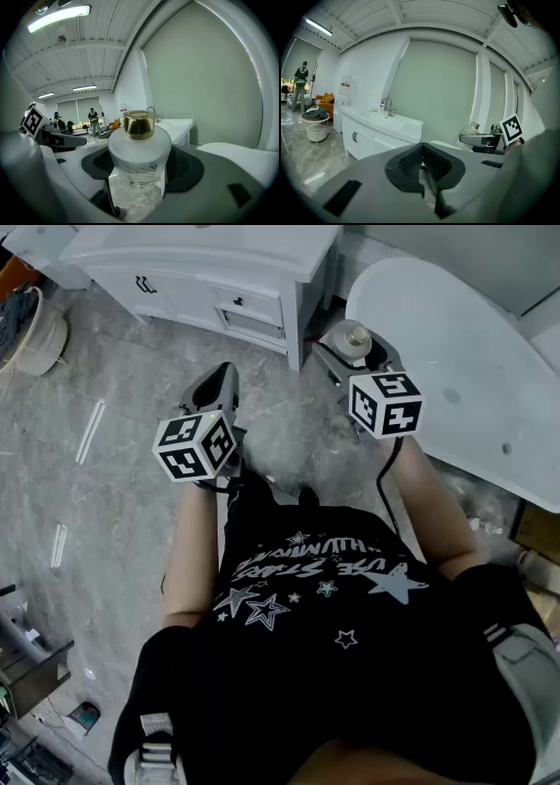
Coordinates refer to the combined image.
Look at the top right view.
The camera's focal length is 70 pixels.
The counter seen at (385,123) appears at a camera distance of 80.2 cm.
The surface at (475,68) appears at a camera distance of 99.6 cm.
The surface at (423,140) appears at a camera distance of 109.1 cm.
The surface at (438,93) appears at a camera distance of 106.9 cm.
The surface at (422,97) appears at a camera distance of 109.1 cm.
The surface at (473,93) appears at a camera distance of 101.2 cm.
